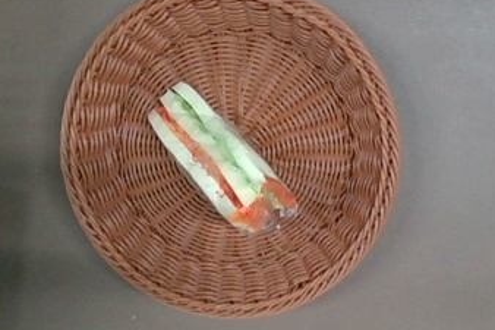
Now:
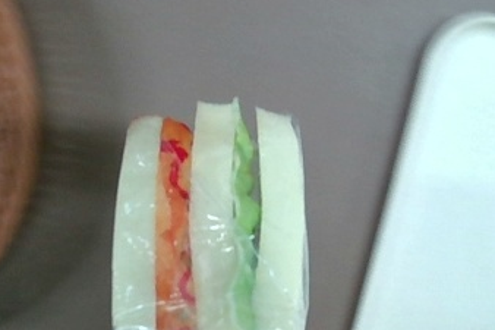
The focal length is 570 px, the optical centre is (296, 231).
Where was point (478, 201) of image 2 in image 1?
out of view
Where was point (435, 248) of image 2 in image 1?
out of view
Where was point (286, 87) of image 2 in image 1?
out of view
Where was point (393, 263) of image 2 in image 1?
out of view
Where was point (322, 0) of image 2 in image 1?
out of view
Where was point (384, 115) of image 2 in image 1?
out of view
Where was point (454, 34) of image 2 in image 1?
out of view
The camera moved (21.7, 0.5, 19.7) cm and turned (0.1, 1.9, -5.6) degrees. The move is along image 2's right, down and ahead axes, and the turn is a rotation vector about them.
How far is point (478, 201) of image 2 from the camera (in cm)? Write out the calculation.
In image 1: out of view, so can't triangulate
Estimated depth ~ 36.7 cm
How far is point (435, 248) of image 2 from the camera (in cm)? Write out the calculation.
In image 1: out of view, so can't triangulate
Estimated depth ~ 37.4 cm
